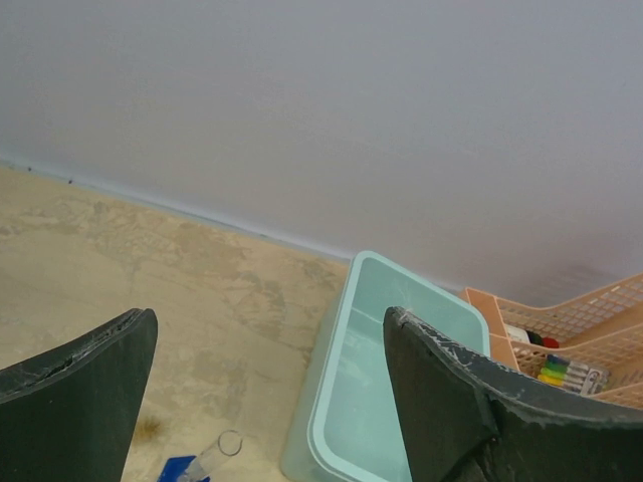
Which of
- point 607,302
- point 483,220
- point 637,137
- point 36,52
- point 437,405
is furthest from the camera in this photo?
point 607,302

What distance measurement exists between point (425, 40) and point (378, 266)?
27.9 cm

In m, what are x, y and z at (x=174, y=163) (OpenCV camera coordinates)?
(-0.215, -0.113, 0.614)

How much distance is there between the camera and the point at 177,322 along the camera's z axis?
556mm

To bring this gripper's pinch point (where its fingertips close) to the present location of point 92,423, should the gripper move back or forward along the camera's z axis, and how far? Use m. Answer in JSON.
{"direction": "back", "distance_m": 0.051}

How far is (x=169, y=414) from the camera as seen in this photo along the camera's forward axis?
0.481 meters

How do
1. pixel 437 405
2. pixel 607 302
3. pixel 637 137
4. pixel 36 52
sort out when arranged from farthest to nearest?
pixel 607 302 → pixel 637 137 → pixel 36 52 → pixel 437 405

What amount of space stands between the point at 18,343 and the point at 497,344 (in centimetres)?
66.9

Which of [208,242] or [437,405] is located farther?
[208,242]

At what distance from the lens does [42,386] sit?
3.01 inches

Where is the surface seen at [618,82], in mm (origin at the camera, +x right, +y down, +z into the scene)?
(356, -190, 543)

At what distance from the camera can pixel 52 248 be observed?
536 millimetres

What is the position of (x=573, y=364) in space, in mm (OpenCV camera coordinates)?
(424, 208, 755)

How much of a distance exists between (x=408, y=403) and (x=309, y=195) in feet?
1.851

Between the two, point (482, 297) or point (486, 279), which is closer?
point (482, 297)

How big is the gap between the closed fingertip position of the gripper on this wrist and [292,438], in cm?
38.3

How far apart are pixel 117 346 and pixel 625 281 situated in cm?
84.3

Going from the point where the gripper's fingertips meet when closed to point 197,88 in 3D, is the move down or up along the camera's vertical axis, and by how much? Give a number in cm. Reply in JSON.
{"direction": "up", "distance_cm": 21.6}

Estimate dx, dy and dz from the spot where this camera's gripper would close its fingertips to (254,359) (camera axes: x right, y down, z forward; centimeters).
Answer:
(-7.3, 13.4, 42.8)

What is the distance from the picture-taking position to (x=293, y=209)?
27.30 inches

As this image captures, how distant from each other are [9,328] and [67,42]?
333mm

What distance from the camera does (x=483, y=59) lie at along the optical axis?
514mm

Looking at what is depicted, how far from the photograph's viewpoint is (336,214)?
704mm

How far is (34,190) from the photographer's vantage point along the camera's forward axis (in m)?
0.575

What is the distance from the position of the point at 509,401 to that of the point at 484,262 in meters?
0.785

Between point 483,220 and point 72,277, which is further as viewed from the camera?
point 483,220

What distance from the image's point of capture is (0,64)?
492mm
